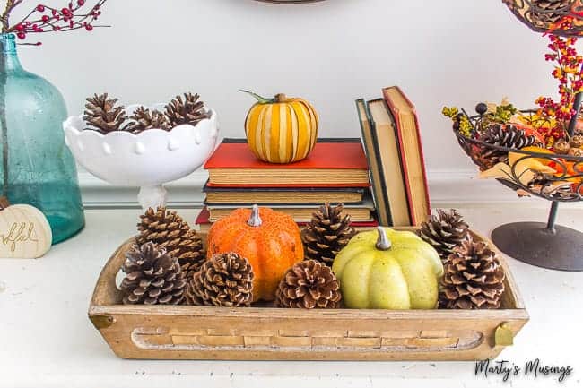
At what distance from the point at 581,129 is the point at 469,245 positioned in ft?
1.13

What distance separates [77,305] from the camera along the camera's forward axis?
0.61m

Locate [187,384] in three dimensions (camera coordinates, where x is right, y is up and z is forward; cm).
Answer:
(-11, -20, 48)

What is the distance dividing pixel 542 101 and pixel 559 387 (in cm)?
42

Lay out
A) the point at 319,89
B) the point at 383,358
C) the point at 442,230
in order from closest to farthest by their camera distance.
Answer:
1. the point at 383,358
2. the point at 442,230
3. the point at 319,89

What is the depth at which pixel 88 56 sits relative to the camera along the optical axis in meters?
0.88

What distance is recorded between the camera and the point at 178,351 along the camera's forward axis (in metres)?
0.50

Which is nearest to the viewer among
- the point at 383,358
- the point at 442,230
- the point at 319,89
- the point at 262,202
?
the point at 383,358

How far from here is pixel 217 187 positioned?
0.70 metres

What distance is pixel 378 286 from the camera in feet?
1.61

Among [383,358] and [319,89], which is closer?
[383,358]

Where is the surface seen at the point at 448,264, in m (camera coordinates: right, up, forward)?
(0.18, -0.08, 0.53)

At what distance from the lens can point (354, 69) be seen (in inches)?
34.6

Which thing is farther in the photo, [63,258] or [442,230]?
[63,258]

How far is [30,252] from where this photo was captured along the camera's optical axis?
2.33 ft

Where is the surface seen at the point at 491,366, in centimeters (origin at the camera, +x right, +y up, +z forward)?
(21, -18, 50)

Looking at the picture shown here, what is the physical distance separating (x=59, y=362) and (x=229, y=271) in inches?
8.4

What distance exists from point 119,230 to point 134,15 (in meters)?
0.39

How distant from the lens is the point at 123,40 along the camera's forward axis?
2.86 feet

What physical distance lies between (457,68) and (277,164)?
41cm

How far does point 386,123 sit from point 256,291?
286 mm

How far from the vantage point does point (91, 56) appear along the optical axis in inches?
34.8

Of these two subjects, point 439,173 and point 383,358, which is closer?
point 383,358
